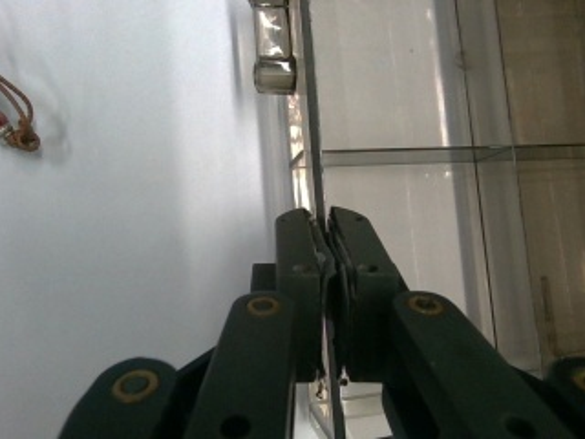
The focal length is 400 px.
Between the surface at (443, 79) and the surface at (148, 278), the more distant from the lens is the surface at (443, 79).
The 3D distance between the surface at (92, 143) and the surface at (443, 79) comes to 12 centimeters.
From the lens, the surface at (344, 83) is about 13 centimeters away.
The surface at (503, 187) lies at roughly 13 centimeters from the camera.
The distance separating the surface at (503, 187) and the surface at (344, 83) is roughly 6 centimeters.
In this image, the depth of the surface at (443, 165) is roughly 13 centimeters.
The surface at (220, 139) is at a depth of 12 centimeters.
